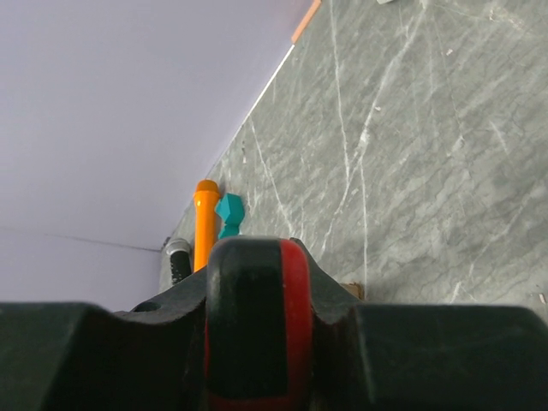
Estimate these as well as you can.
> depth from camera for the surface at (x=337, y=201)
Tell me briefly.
Roughly 34.8 centimeters.
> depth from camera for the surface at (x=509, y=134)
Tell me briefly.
Roughly 21.6 centimeters.
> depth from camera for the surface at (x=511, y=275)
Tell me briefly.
Roughly 19.5 centimeters.
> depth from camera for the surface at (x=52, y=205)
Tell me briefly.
Roughly 79.3 centimeters.
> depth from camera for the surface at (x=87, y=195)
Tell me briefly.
Roughly 78.9 centimeters.
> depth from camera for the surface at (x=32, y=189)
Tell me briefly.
Roughly 74.5 centimeters.
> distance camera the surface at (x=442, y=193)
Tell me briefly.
Roughly 24.7 centimeters from the viewpoint.
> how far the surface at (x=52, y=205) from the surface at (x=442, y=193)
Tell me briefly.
Straight line: 85.8 centimeters.
